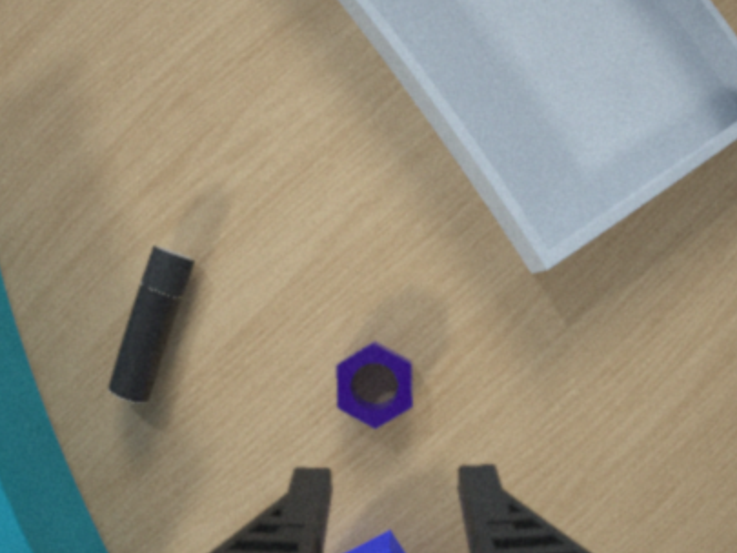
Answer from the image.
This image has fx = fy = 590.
Say the depth of the tray located at 535,40.

It's roughly 262 millimetres from the lens.

How far away from the viewer does the battery located at 150,324 sit?

The camera is 248 millimetres from the battery located at 150,324.

depth of the nut located at 368,408

About 246 millimetres from the camera.

How far back from the lens is pixel 716,370?

About 252 millimetres from the camera.

Depth estimate for pixel 404,392, please.

243 millimetres or so.

Camera distance of pixel 592,20?

Depth: 261 millimetres.

Estimate the camera's range to pixel 175,486.

Its depth is about 264 millimetres.

What's the depth of pixel 677,319 in this frame?

255 millimetres or so.

